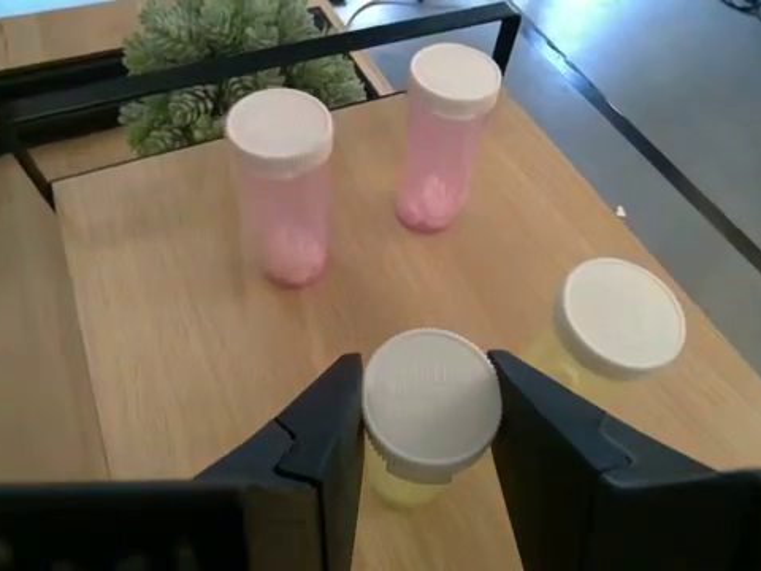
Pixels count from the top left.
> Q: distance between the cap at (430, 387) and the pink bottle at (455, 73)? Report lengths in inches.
roughly 3.7 inches
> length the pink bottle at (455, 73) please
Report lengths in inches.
My estimate is 2.5 inches.
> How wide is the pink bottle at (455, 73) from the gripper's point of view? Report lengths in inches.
About 0.9 inches, judging by the image.
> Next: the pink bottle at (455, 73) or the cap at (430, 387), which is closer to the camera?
That would be the cap.
